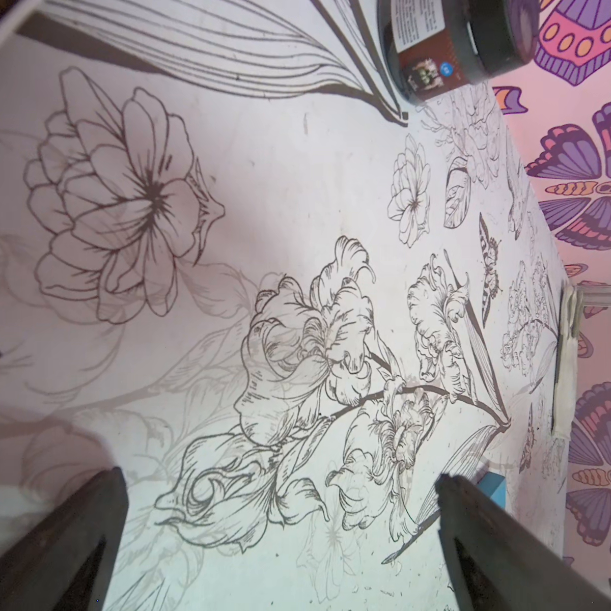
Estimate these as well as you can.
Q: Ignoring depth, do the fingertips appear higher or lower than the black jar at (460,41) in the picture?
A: lower
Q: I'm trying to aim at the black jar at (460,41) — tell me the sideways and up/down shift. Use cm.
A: 8.3 to the right, 11.8 up
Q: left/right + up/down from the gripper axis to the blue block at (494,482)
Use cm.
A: 19.5 to the right, 20.4 down
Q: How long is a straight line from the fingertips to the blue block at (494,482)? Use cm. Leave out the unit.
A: 32.1
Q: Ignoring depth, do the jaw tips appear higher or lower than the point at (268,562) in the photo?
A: higher
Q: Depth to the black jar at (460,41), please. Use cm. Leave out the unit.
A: 16.6
